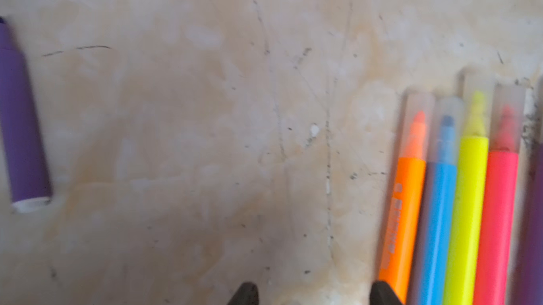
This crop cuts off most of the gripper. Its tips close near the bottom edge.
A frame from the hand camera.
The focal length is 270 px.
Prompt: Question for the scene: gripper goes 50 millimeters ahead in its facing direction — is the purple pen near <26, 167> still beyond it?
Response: yes

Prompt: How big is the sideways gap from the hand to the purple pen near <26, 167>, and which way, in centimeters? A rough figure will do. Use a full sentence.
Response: The side-to-side move that centers the gripper on the purple pen near <26, 167> is 17 centimeters left.

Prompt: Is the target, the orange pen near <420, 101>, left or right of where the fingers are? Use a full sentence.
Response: From the hand's current position, the orange pen near <420, 101> is to the right.

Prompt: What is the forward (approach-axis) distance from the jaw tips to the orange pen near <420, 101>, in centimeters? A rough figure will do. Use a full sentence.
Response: Along where the gripper points, the separation between its tips and the orange pen near <420, 101> is 9 centimeters.

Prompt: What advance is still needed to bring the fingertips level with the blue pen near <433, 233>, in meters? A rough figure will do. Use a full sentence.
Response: Along where the gripper points, the separation between its tips and the blue pen near <433, 233> is 0.05 meters.

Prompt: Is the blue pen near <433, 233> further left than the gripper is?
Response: no

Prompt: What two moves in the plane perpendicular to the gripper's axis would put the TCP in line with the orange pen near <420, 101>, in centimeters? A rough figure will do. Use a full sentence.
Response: The alignment correction needed for the orange pen near <420, 101> in gripper coordinates is 6 centimeters right and 4 centimeters up.

